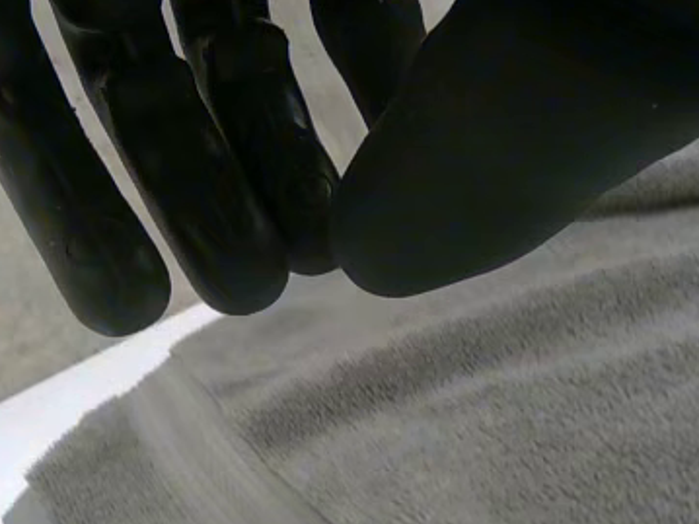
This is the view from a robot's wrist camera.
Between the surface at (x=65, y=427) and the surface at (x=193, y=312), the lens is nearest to the surface at (x=65, y=427).
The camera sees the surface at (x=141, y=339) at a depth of 59.4 cm.
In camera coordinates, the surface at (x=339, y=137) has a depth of 67.0 cm.
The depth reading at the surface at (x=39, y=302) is 57.8 cm.
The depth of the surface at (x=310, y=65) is 65.1 cm.
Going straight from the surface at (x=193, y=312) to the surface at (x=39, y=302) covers 11.7 cm.
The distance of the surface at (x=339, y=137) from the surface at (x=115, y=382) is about 28.4 cm.
